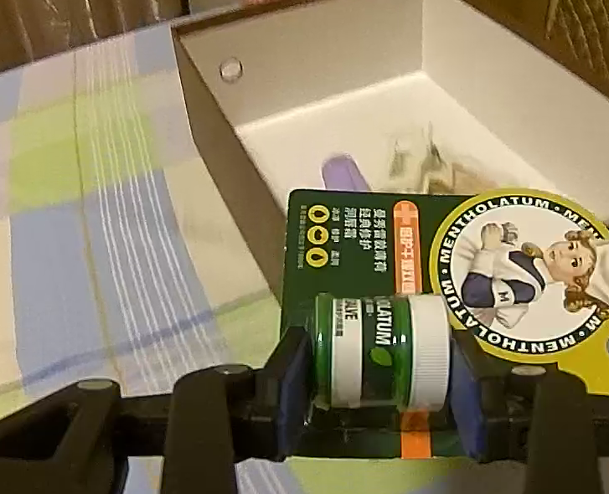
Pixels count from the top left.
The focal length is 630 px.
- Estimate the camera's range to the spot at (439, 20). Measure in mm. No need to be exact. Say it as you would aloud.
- five hundred fifty-five millimetres
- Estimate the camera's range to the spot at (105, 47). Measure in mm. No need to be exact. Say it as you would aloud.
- seven hundred twenty-two millimetres
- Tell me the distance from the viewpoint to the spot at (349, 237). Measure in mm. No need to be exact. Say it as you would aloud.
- one hundred ninety-seven millimetres
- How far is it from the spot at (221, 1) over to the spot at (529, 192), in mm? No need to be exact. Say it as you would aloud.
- one thousand two hundred forty-seven millimetres
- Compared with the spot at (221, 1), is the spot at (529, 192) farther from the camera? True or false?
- false
